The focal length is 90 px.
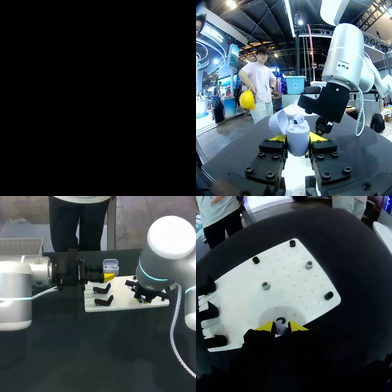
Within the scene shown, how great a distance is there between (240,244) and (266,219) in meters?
0.138

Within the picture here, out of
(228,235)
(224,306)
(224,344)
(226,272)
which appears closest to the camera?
(224,344)

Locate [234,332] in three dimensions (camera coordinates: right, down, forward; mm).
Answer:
(-102, 69, 125)

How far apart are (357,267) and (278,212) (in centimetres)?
218.1

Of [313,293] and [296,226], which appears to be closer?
[313,293]

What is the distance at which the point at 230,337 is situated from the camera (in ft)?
0.398

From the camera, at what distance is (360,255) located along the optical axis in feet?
0.532

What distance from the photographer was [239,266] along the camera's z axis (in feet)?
0.531

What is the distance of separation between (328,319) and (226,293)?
7.54 inches

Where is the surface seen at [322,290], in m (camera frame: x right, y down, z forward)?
(0.045, -0.006, 0.138)

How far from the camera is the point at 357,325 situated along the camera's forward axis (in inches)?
4.84

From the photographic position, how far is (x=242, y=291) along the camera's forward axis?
14.5cm

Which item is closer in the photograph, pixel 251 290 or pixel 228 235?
pixel 251 290

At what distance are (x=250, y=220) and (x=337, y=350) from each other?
3.590 feet

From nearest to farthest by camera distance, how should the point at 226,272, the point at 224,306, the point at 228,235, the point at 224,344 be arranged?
the point at 224,344
the point at 224,306
the point at 226,272
the point at 228,235

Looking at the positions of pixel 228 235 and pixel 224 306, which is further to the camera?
pixel 228 235

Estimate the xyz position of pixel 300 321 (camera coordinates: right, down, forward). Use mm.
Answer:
(9, 39, 128)

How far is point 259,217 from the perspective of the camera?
42.02 inches

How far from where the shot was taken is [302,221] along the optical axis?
0.204 m

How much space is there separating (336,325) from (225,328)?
0.195 metres

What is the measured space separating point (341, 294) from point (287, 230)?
19.8 centimetres

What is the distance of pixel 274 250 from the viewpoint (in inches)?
6.61

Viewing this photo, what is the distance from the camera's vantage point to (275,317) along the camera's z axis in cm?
13.0
